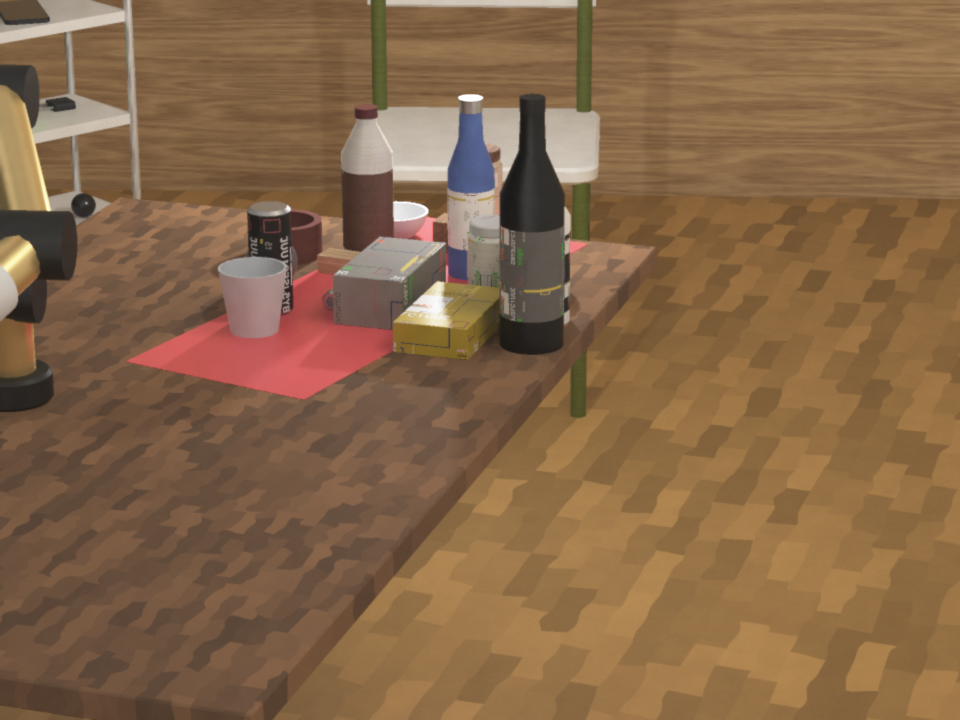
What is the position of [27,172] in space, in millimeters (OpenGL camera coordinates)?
(-458, 190, -2637)

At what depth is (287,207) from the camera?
3.158 m

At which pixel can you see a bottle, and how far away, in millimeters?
[531, 242], 3007 millimeters

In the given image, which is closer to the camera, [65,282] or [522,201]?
[522,201]

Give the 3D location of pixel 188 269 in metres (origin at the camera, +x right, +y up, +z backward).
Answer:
(-0.377, 0.117, -3.365)

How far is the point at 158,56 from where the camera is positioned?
19.333 feet

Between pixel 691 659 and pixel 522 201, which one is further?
pixel 691 659

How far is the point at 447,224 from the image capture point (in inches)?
134.23

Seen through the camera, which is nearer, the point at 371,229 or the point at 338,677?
the point at 371,229

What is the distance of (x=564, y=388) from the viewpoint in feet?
15.643

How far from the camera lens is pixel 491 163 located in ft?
10.792

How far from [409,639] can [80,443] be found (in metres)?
1.095

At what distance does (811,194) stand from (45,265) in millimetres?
3596

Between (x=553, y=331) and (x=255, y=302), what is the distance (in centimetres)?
35.6

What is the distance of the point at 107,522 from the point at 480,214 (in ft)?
2.823

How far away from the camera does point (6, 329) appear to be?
2.867 metres

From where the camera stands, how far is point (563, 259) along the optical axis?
119.85 inches

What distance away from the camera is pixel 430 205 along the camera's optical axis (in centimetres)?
587.7
